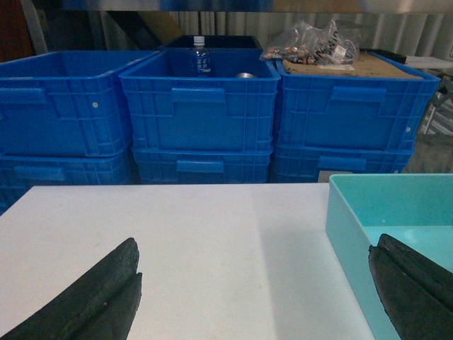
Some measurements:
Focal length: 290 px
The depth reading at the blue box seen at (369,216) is 47.2 cm.
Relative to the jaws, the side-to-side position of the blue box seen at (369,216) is 21.6 cm to the right.
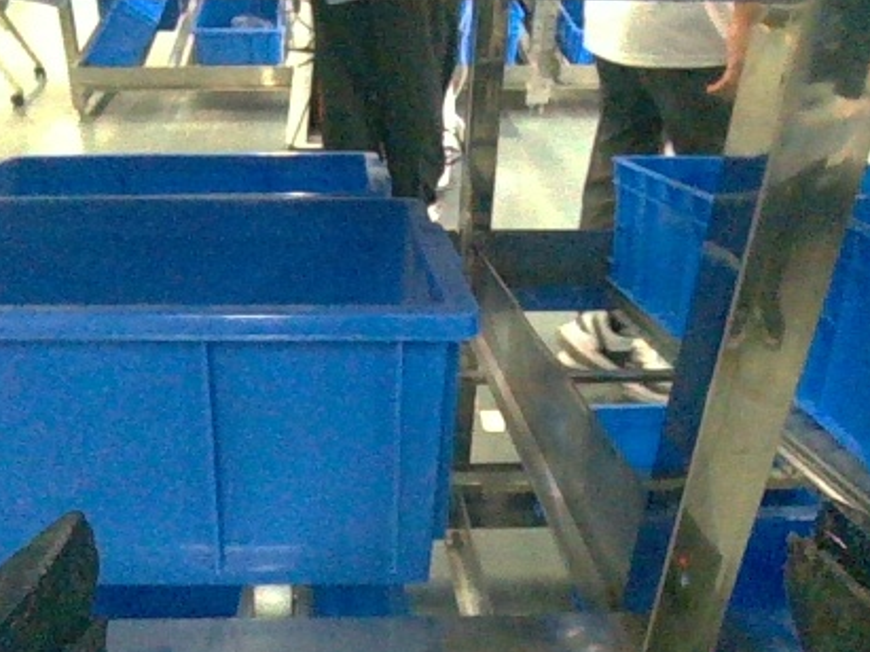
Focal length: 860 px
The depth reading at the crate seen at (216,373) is 44.1 cm.
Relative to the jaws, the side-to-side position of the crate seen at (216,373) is 9.1 cm to the left.
